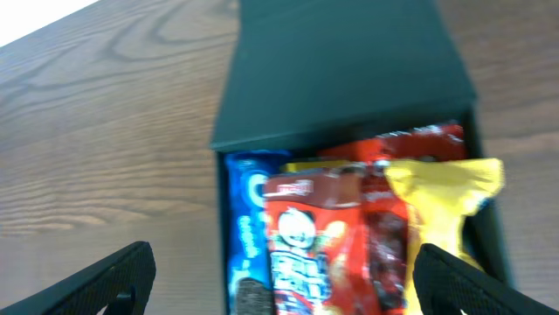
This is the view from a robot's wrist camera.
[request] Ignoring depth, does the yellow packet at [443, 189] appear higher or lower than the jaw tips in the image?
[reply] higher
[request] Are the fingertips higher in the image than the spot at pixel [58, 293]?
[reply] yes
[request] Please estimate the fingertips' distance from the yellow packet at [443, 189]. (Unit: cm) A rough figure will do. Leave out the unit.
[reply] 12
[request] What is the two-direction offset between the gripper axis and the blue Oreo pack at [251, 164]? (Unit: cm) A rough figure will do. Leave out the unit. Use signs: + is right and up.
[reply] [-3, -4]
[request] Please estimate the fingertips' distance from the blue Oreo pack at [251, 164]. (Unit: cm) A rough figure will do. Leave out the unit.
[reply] 15
